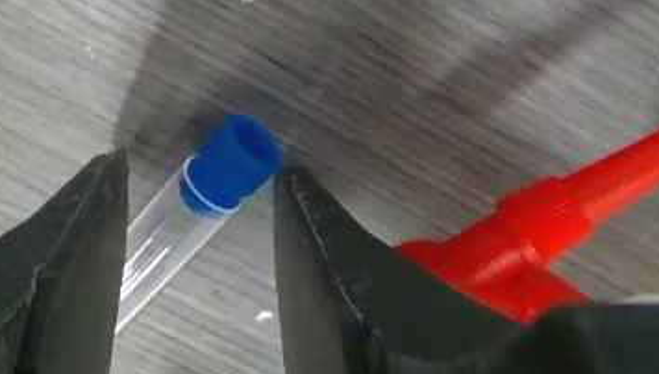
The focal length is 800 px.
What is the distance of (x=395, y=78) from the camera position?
0.140 metres

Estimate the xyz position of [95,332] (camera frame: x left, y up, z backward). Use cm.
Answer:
(3.1, -1.9, -10.5)

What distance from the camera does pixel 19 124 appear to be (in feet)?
0.483

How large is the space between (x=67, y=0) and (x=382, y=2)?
0.177ft

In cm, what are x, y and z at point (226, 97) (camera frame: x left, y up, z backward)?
(1.9, 1.6, -14.3)

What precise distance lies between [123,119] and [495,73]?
0.067 metres

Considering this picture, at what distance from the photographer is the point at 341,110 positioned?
143 millimetres

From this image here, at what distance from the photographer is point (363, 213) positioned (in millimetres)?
156

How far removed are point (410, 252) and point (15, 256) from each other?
60 millimetres

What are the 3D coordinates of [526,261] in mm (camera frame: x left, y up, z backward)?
(-27, -10, -121)

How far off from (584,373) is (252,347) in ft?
0.486

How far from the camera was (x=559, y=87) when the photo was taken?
0.140 meters

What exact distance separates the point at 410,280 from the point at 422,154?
57 millimetres

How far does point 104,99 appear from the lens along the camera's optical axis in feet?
0.469

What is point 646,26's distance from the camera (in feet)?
0.437

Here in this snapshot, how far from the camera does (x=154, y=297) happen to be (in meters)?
0.171

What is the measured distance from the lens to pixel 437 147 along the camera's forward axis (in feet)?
0.483
